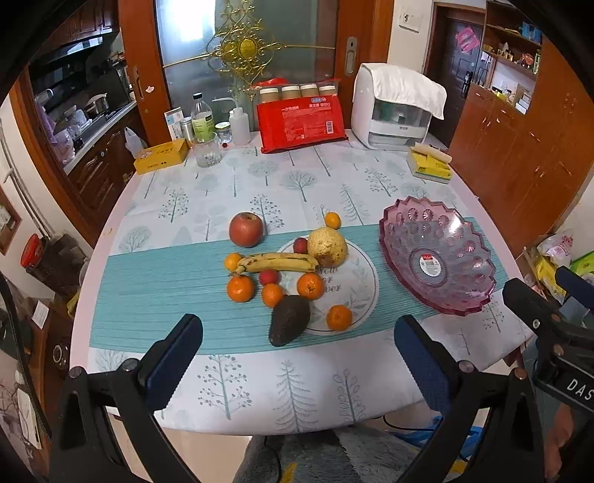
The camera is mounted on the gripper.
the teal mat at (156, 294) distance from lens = 375 millimeters.
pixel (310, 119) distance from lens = 607 millimeters.
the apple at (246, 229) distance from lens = 403 millimeters.
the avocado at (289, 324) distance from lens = 303 millimeters.
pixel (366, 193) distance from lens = 545 millimeters.
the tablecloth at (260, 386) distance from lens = 293 millimeters.
